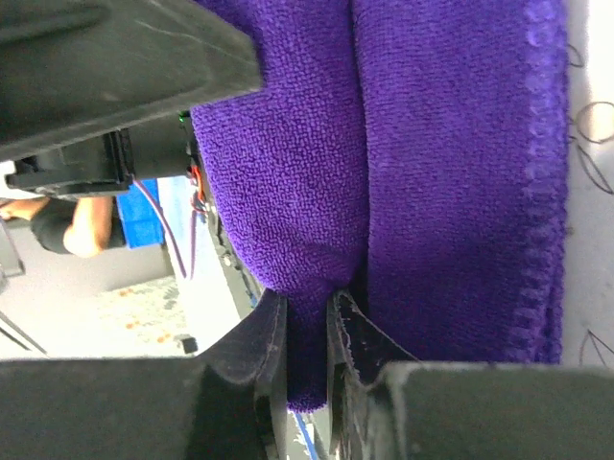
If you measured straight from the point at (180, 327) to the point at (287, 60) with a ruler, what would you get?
Looks like 2270 millimeters.
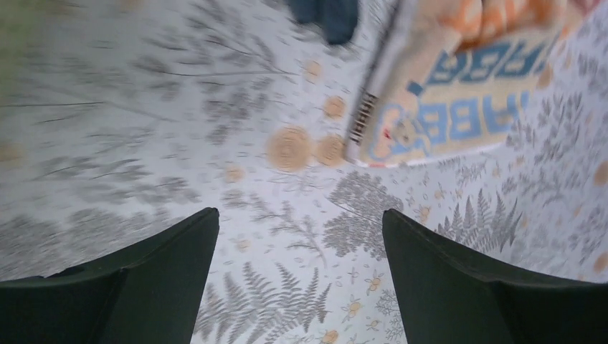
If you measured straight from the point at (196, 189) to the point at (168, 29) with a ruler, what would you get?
Looks like 120 millimeters.
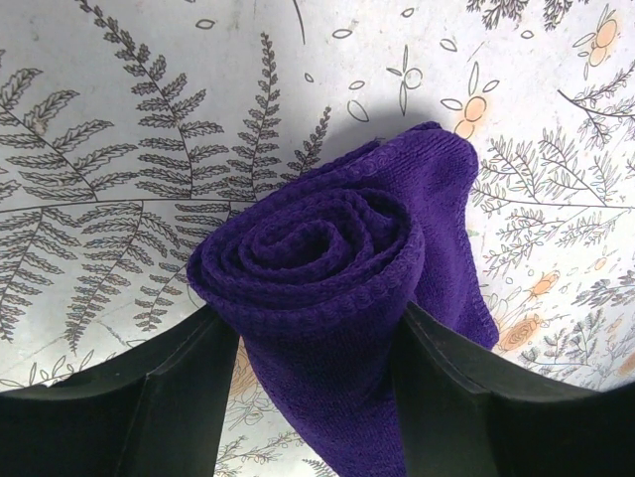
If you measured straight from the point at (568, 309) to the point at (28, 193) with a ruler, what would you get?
Looks like 295 millimeters.
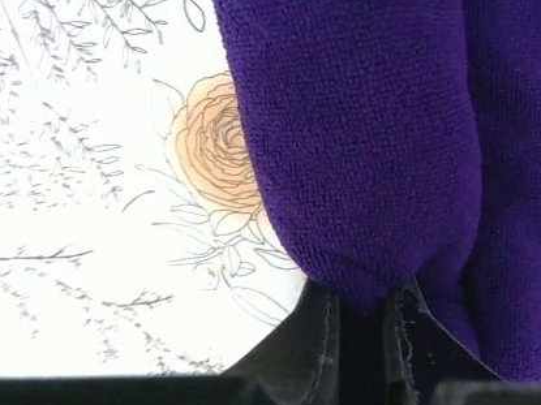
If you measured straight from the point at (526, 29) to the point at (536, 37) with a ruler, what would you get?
Looks like 3 millimeters.
